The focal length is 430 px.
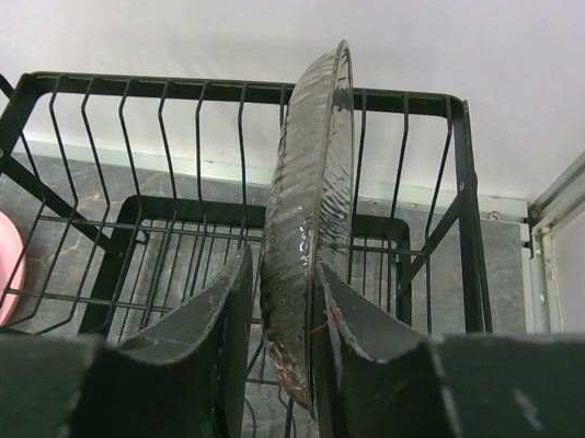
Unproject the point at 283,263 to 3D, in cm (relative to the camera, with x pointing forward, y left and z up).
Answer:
(12.4, 0.3, -1.3)

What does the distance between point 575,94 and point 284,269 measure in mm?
347

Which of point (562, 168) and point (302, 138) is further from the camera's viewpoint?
point (562, 168)

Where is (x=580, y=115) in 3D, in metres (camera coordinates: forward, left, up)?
(0.368, -0.249, 0.090)

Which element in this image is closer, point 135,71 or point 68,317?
point 135,71

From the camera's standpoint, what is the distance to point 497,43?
0.32 m

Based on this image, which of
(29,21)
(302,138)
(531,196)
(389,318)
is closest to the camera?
(389,318)

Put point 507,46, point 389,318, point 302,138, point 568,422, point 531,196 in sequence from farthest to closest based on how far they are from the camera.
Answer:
point 531,196, point 507,46, point 302,138, point 389,318, point 568,422

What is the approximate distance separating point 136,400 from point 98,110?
0.50 meters

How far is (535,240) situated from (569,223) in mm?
37

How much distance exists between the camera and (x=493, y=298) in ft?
1.43

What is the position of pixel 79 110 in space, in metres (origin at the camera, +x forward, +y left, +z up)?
(0.484, 0.247, 0.126)

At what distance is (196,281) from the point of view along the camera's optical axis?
45.4cm

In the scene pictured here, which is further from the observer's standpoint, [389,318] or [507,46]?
[507,46]

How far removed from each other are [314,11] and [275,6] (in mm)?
30

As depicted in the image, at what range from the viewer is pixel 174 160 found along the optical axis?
524mm

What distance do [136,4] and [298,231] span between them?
31.0 cm

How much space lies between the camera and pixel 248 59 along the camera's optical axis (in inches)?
14.72

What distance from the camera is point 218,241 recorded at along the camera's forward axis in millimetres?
468

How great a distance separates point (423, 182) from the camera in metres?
0.49

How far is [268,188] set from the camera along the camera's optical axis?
499 mm

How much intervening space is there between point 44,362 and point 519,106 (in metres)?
0.42

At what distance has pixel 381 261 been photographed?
16.77 inches
